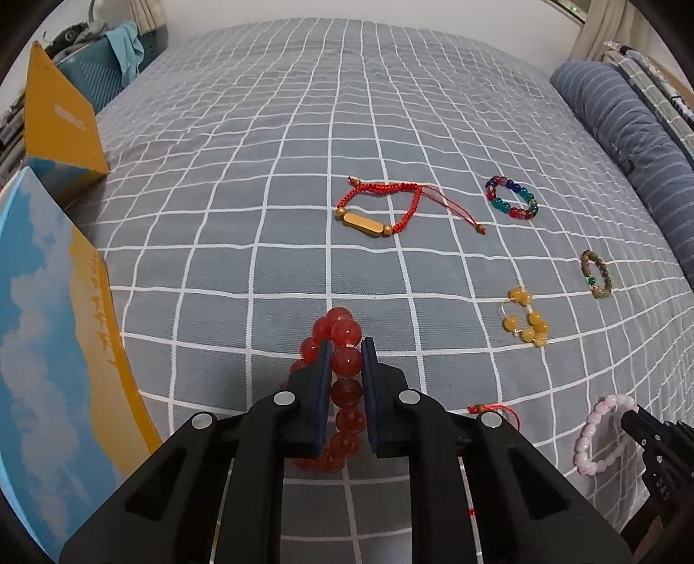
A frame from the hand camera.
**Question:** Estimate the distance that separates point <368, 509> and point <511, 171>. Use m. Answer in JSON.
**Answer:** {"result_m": 0.357}

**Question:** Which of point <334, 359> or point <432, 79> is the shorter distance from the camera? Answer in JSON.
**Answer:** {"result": "point <334, 359>"}

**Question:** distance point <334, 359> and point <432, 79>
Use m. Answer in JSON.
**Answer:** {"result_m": 0.588}

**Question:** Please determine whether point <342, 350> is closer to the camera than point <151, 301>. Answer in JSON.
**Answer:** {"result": true}

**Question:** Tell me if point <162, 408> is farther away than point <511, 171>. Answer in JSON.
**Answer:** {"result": false}

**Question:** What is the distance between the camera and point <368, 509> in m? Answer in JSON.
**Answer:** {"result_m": 0.105}

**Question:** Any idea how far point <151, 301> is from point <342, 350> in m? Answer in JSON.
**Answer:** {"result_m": 0.141}

